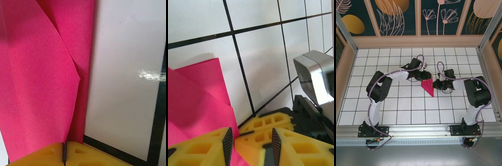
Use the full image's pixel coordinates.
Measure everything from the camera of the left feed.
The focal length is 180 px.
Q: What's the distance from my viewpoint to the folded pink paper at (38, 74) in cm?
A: 10.0
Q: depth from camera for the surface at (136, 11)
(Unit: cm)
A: 7.0
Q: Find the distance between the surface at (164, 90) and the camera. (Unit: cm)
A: 6.6
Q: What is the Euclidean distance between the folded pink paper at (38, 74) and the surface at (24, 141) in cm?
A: 4.9
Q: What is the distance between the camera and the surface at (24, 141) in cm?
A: 11.8
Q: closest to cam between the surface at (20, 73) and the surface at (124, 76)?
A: surface at (124, 76)
